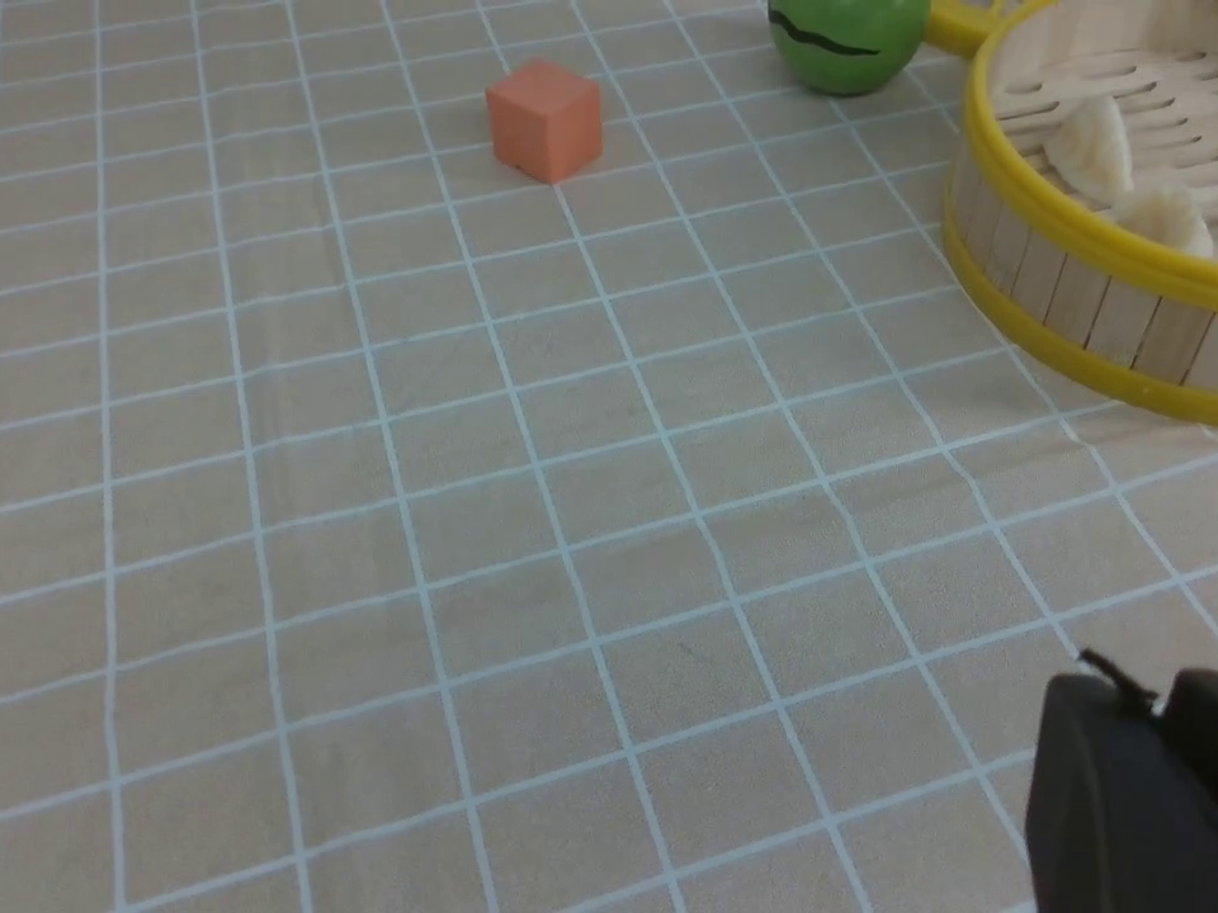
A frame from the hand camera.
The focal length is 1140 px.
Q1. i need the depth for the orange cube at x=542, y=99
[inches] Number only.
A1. 19.4

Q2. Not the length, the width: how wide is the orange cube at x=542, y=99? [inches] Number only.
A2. 1.9

